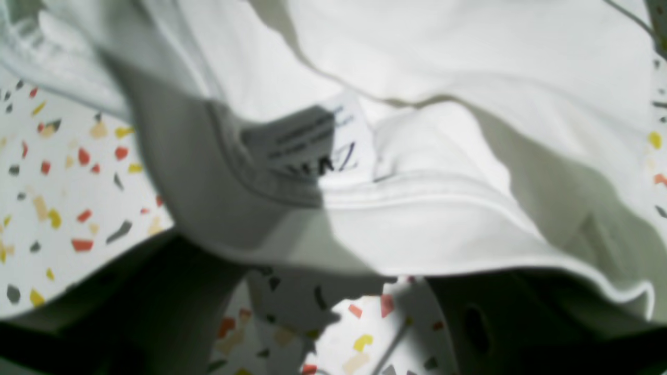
[INFO] distance camera to the spot at (236, 317): 17.2 cm
[INFO] 3D distance between the spot at (85, 243) and the spot at (89, 203): 2.6 cm
[INFO] depth to the spot at (85, 243): 17.9 cm
